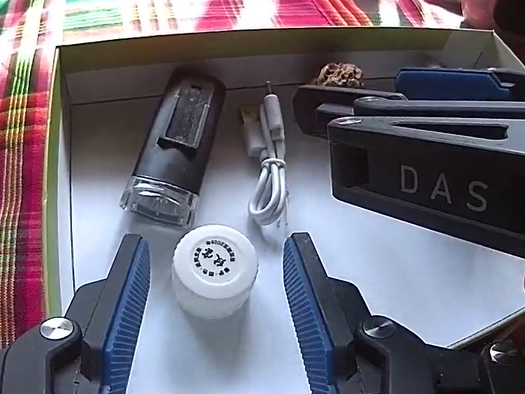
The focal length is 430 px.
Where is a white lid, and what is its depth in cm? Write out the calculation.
Location: (213, 258)
Opposite edges: (172, 261), (257, 261)
Size in the image = 257 - 172 = 85 px
Actual size: about 2.6 cm
Depth = focal length * actual size / size in the image = 430 * 2.6 / 85 = 13.2 cm
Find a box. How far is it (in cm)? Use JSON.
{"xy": [198, 371], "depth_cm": 12.3}
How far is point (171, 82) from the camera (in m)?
0.18
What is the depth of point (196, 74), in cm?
18.2
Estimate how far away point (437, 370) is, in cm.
6.7
